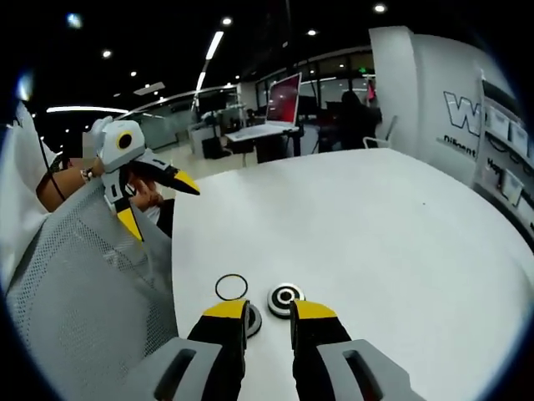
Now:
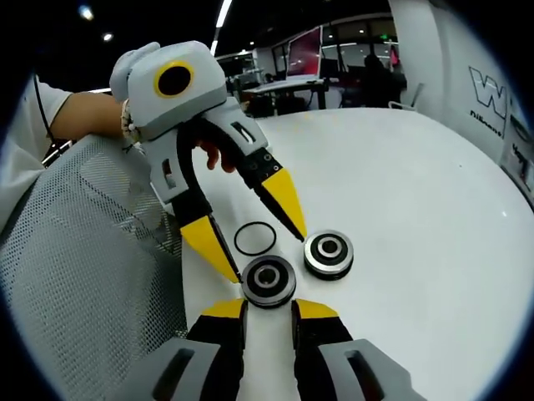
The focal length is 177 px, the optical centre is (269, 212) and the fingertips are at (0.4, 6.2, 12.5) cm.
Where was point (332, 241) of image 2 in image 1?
[288, 292]
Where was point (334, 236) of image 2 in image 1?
[290, 288]
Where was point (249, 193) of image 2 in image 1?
[226, 247]
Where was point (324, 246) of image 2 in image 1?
[281, 295]
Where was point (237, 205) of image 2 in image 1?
[216, 258]
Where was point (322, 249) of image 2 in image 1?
[280, 297]
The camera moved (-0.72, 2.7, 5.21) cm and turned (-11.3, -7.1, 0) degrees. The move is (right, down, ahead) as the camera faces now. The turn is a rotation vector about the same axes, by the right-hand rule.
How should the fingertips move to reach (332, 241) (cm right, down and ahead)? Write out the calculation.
In image 1: (288, 292)
Lens distortion: small
With the camera's turn undone = (288, 292) rotated by (11.3, 7.1, 0) degrees = (309, 254)
Parallax in x = 309 - 332 = -23 px
Pixels from centre = 309 - 269 = 40 px
Depth = (focal length · move right - pixels from centre · move ahead) / parallax = (177 · (-0.72) - 40 · 5.21) / (-23) = (-127.44 - 208.4) / (-23) = -335.84 / (-23) = 14.6 cm
Right of the camera ≈ 5.5 cm
Down from the camera ≈ 2.5 cm
From the fingertips = (right, down, depth) - fingertips = (5.5, 2.5, 14.6) - (0.4, 6.2, 12.5) = (5.1, -3.7, 2.1) cm
Between the fingers? no
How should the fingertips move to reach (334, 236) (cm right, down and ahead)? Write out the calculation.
In image 1: (290, 288)
Lens distortion: small
With the camera's turn undone = (290, 288) rotated by (11.3, 7.1, 0) degrees = (311, 251)
Parallax in x = 311 - 334 = -23 px
Pixels from centre = 311 - 269 = 42 px
Depth = (focal length · move right - pixels from centre · move ahead) / parallax = (177 · (-0.72) - 42 · 5.21) / (-23) = (-127.44 - 218.82) / (-23) = -346.26 / (-23) = 15.1 cm
Right of the camera ≈ 5.8 cm
Down from the camera ≈ 2.2 cm
From the fingertips = (right, down, depth) - fingertips = (5.8, 2.2, 15.1) - (0.4, 6.2, 12.5) = (5.4, -4.0, 2.6) cm
Between the fingers? no
